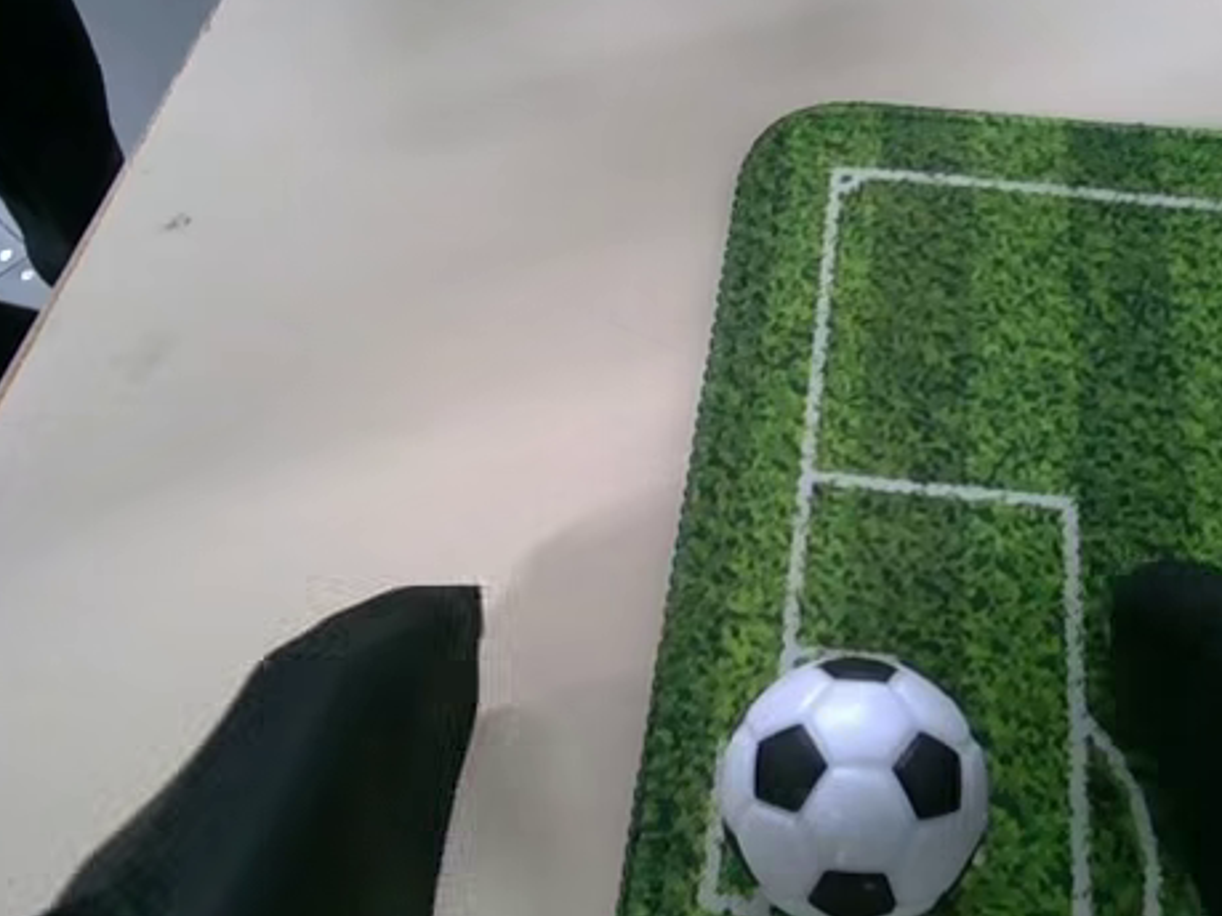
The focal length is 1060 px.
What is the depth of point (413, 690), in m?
0.081
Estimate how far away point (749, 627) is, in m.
0.108
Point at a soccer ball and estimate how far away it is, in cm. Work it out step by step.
Location: (855, 770)
Edges: (781, 680), (931, 906)
Size in pixels = sqrt((931 - 781)^2 + (906 - 680)^2) = 271 px
Actual size ≈ 2.2 cm
Depth = focal length * actual size / size in pixels = 1060 * 2.2 / 271 = 8.6 cm
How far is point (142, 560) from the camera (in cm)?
11.8
